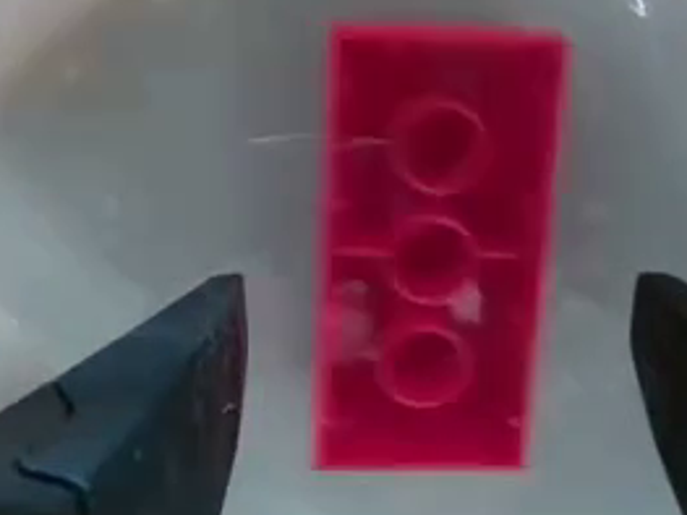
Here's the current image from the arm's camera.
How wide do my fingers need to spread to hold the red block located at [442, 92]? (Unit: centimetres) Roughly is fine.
About 3 centimetres, judging by the image.
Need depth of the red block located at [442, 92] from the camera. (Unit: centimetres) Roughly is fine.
Maybe 11 centimetres.
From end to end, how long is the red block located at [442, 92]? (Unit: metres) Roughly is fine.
Around 0.06 metres long.
